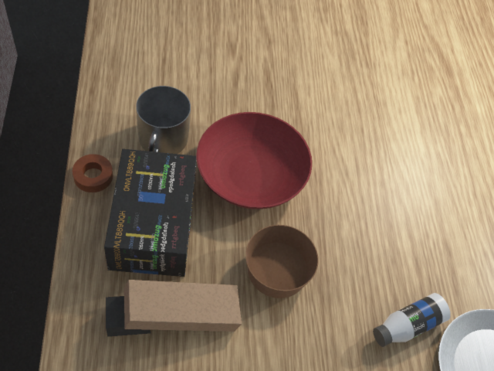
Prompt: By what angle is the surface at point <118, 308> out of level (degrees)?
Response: approximately 0°

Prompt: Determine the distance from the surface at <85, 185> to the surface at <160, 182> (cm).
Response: approximately 13.9 centimeters

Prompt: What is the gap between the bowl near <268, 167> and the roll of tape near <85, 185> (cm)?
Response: approximately 14.2 centimeters

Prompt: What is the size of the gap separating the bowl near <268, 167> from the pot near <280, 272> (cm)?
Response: approximately 3.3 centimeters

